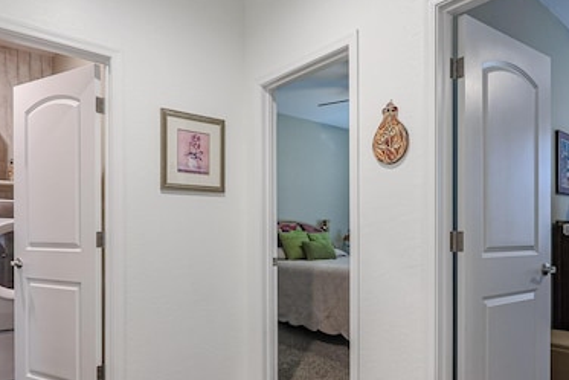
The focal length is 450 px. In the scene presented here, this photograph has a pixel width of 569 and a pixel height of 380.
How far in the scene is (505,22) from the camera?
2.84 metres

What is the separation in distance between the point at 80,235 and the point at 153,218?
40cm

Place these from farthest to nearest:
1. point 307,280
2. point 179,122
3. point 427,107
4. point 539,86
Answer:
point 307,280 > point 179,122 > point 539,86 > point 427,107

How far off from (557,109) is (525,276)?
194cm

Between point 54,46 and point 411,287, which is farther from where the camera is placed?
point 54,46

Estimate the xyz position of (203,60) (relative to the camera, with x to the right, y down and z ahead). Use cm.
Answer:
(-49, -78, 292)

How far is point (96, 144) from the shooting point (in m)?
2.57

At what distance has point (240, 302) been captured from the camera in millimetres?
2928

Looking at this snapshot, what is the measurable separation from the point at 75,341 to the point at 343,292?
2277mm

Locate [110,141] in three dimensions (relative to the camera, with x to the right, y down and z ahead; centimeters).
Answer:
(-93, -25, 254)

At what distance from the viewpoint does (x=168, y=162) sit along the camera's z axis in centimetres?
269

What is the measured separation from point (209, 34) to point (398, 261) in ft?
6.21

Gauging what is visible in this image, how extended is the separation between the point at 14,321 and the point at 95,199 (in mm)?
1255

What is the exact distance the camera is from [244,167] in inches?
119

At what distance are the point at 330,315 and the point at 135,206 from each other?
2.25 m

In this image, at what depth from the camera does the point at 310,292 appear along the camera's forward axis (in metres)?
4.39

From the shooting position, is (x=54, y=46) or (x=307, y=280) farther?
(x=307, y=280)

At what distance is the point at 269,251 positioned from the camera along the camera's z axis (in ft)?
9.27

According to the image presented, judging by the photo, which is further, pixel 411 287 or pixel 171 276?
pixel 171 276

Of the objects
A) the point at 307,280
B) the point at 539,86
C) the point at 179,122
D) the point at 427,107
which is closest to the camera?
the point at 427,107

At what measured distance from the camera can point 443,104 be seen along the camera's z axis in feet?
6.13

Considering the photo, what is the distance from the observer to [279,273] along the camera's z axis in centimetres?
477

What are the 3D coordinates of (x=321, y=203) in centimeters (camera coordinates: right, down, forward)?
(59, 24, 700)
